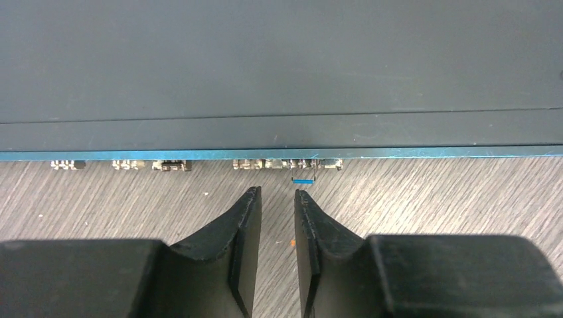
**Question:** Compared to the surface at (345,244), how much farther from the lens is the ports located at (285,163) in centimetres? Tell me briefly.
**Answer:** Roughly 7.1 cm farther from the camera.

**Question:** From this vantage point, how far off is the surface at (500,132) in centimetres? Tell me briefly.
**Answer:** 12.5 cm, roughly.

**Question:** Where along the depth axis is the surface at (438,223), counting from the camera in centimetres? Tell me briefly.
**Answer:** I'd say 16.8 cm.

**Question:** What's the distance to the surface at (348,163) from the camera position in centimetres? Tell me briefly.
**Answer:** 17.5 cm.

